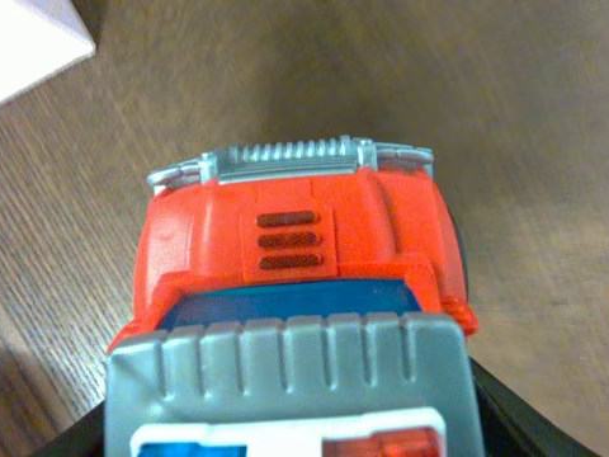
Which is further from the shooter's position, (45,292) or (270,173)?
(45,292)

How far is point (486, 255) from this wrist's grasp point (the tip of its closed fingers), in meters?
0.082

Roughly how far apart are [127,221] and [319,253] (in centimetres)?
9.0

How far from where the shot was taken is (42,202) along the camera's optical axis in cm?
13.8

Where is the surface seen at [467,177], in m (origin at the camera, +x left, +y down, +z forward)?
(-0.056, -0.018, 0.139)

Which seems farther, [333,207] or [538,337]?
[538,337]

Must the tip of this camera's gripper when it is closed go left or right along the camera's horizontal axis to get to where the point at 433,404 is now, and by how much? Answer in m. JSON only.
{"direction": "right", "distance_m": 0.018}

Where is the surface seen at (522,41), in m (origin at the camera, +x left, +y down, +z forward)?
(-0.072, -0.062, 0.134)

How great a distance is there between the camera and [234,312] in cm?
7.2

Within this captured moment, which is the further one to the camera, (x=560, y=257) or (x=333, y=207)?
(x=560, y=257)

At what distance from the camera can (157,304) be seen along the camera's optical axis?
0.074 metres

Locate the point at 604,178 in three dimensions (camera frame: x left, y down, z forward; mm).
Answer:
(-105, -17, 140)

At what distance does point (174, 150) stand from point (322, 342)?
0.098 metres

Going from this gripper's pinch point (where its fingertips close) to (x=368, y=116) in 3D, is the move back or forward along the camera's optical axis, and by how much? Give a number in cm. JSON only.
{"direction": "forward", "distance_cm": 4.1}

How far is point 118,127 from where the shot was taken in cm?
13.5

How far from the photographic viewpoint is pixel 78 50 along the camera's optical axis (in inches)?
4.99

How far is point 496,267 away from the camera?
14.4 cm

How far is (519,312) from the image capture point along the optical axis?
0.478 feet

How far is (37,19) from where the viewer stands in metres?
0.104

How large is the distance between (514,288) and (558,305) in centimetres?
1.8

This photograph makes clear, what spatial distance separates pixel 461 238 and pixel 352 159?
77mm

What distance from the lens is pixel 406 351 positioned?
6.2cm

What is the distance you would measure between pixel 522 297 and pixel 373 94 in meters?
0.089

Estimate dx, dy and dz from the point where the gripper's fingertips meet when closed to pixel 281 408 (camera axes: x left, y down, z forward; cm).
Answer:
(0.5, -0.8, -3.5)

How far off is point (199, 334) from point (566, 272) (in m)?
0.136
